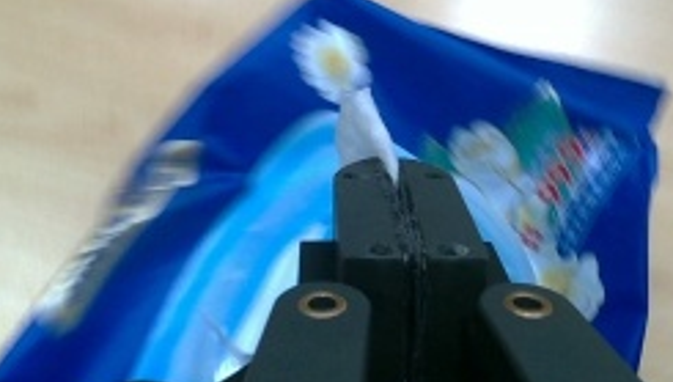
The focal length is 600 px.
Input: What's the distance to the surface at (168,72) from the camera position? [centimeters] Roughly is fine.
Output: 24 cm
Input: Note to self: check how much farther the surface at (179,81) is from the camera than the bag @ (526,138). [centimeters] Roughly is fine.
Output: 6 cm
Input: Could you figure out which of the surface at (410,196) and the surface at (515,138) is farther away?
Output: The surface at (515,138)
Input: Estimate the distance that separates the bag @ (526,138) and the surface at (199,34). [centimeters] Roughly is fine.
Output: 15 cm
